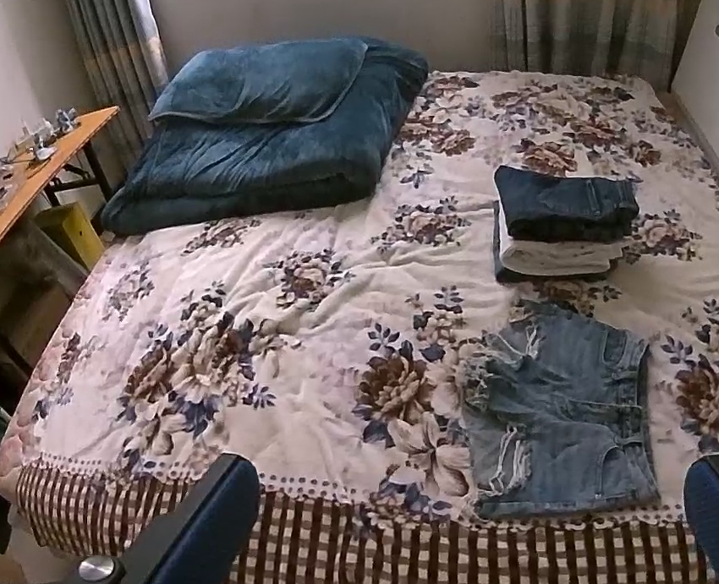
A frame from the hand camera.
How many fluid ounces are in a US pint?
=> There are 16 US fluid ounces in a US pint.
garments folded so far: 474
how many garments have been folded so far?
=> 474 garments have been folded so far.
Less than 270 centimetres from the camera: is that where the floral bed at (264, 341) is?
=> yes
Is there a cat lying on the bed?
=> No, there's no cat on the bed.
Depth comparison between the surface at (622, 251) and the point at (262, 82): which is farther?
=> the point at (262, 82)
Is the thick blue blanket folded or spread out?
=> folded up
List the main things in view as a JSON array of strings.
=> ["bed", "floral bedspread", "blue blanket", "stack of clothes", "denim shorts", "wooden desk", "curtains", "gripper fingers"]
